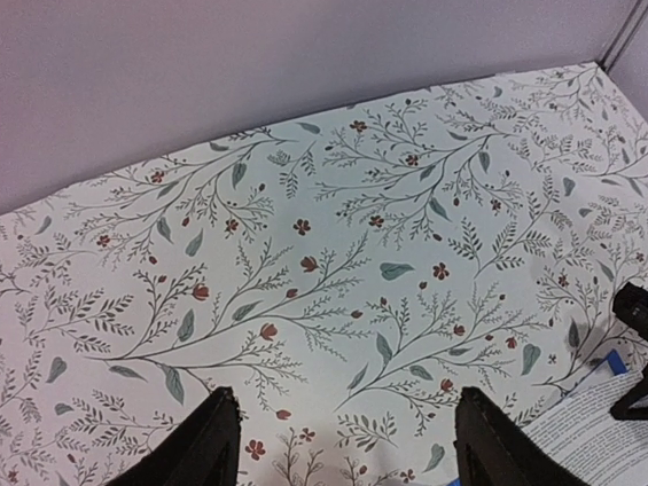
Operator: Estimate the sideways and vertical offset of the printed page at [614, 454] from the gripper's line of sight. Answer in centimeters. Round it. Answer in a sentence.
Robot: The move is 27 cm to the right and 25 cm down.
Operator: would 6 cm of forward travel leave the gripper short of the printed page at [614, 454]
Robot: Yes
